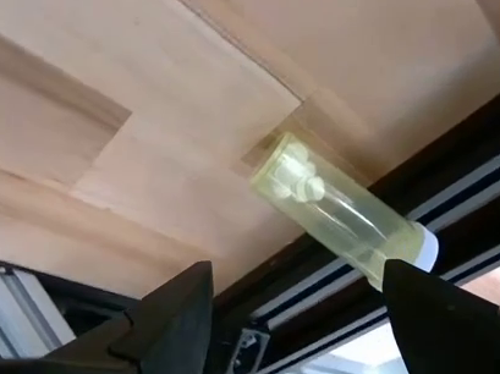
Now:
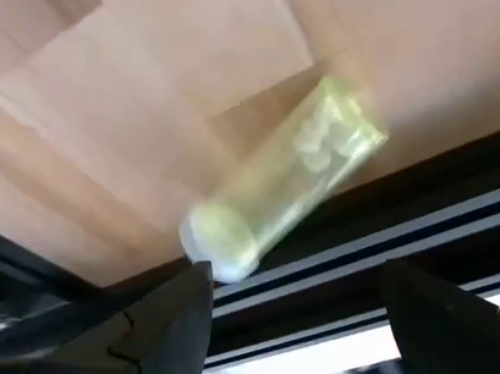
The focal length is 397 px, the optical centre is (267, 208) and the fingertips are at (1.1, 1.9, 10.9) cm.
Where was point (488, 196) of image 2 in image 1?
[493, 162]
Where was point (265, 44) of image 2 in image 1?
[257, 101]
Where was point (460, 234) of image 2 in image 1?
[473, 205]
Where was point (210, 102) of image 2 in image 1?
[229, 155]
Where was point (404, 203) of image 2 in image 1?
[417, 187]
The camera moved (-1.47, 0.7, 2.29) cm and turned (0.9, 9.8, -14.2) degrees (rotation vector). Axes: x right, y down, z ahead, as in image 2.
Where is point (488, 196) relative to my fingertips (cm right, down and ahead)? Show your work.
Match in image 1: (493, 162)
Lens distortion: small
With the camera's turn undone = (493, 162) rotated by (-0.9, -9.8, 14.2) degrees = (414, 216)
Parallax in x = 414 − 488 = -74 px
Pixels from centre = 414 − 267 = 147 px
Depth = (focal length × move right − pixels from centre × move ahead) / parallax = (397 × (-1.47) − 147 × 2.29) / (-74) = (-583.59 − 336.63) / (-74) = -920.22 / (-74) = 12.4 cm
Right of the camera = (x − centre x) × depth / focal length = (488 − 267) × 12.4 / 397 = 6.9 cm
Down from the camera = (y − centre y) × depth / focal length = (196 − 208) × 12.4 / 397 = -0.4 cm
Offset = (right, down, depth) − fingertips = (6.9, -0.4, 12.4) − (1.1, 1.9, 10.9) = (5.8, -2.3, 1.5) cm
If I closed now, would that point be between the fingertips? no
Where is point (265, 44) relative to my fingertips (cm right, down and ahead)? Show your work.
Match in image 1: (257, 101)
Lens distortion: small
With the camera's turn undone = (257, 101) rotated by (-0.9, -9.8, 14.2) degrees = (215, 99)
Parallax in y = 99 − 44 = 55 px
Pixels from centre = 99 − 208 = -109 px
Depth = (focal length × move down − pixels from centre × move ahead) / parallax = (397 × 0.7 − (-109) × 2.29) / 55 = (277.9 − (-249.61)) / 55 = 527.51 / 55 = 9.6 cm
Right of the camera = (x − centre x) × depth / focal length = (265 − 267) × 9.6 / 397 = 0.0 cm
Down from the camera = (y − centre y) × depth / focal length = (44 − 208) × 9.6 / 397 = -4.0 cm
Offset = (right, down, depth) − fingertips = (0.0, -4.0, 9.6) − (1.1, 1.9, 10.9) = (-1.1, -5.9, -1.3) cm
If I closed now, would that point be between the fingertips? no
